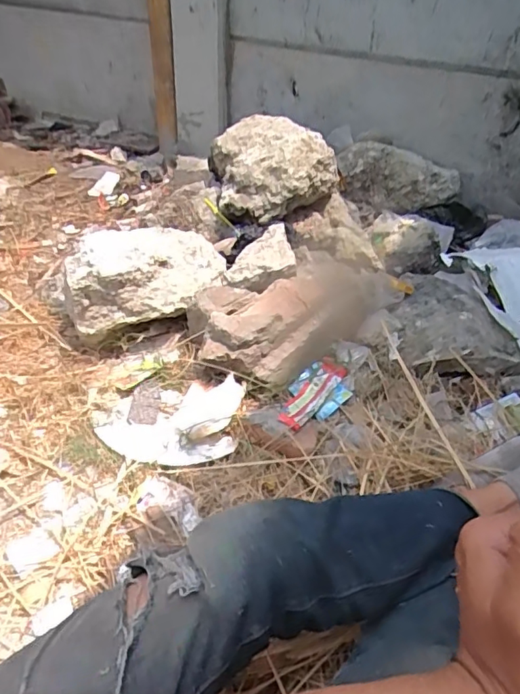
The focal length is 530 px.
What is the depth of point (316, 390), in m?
1.02
